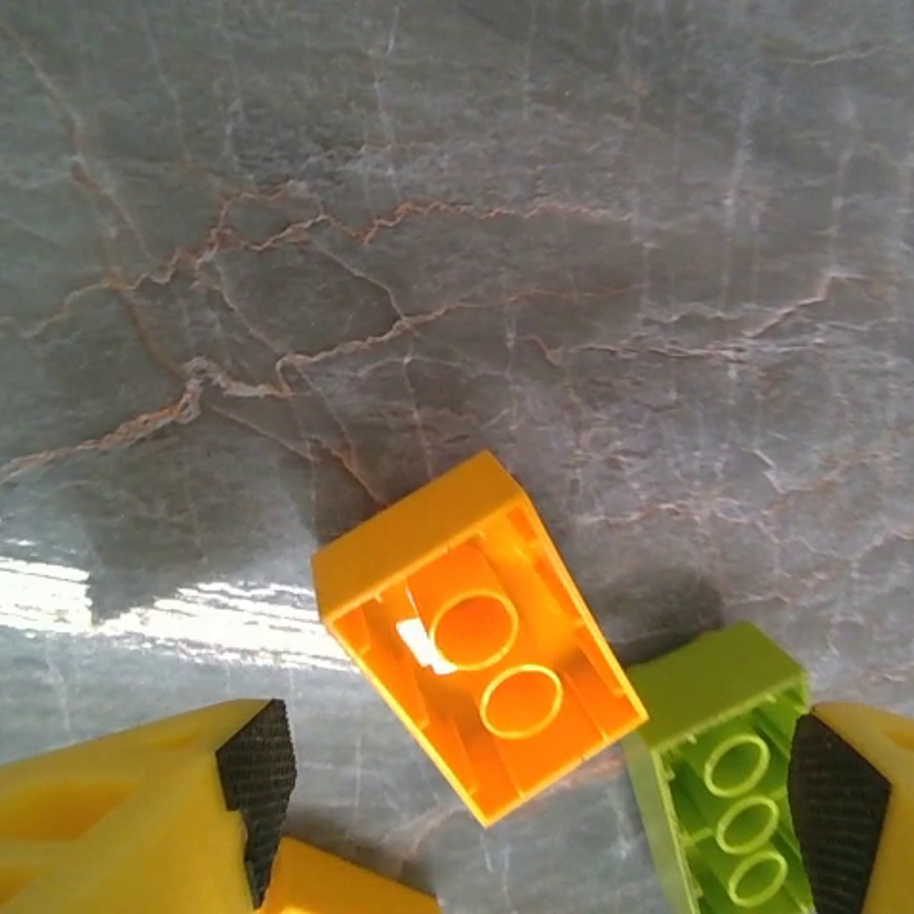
Operator check: the green brick at 732,781 left or right of TCP? Reply in plain English.

It's right for the green brick at 732,781.

depth from camera for the upside-down orange brick at 475,657
Reply in plain English.

The camera is 10.8 cm from the upside-down orange brick at 475,657.

Is the green brick at 732,781 beyond where the jaws end up after a 4 cm advance along their pointing direction? (Y/N)

N

How far left or right should I steer the arm to line up with the upside-down orange brick at 475,657? Reply in plain English.

From here, 1.0 cm left.

In image space from the wrist cam, does the gripper go up or down toward the green brick at 732,781? Reply in plain English.

Needs to go down.

